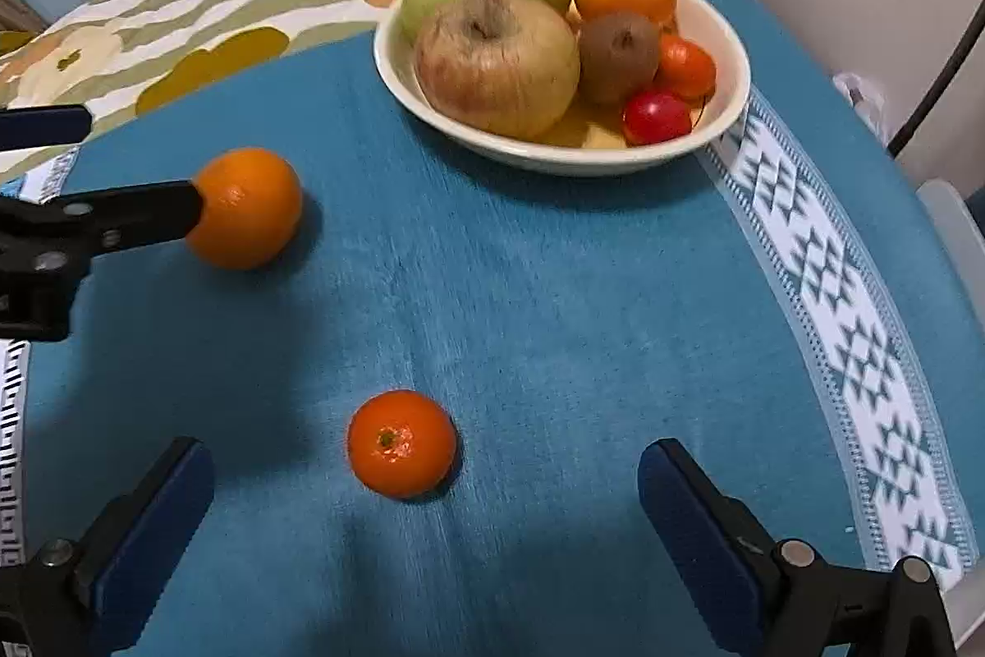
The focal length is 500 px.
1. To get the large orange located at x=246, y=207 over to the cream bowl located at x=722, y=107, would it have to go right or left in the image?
Right.
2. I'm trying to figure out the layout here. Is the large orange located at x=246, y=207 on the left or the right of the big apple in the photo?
Left.
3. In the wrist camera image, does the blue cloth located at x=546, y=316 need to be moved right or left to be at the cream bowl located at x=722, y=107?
Right.
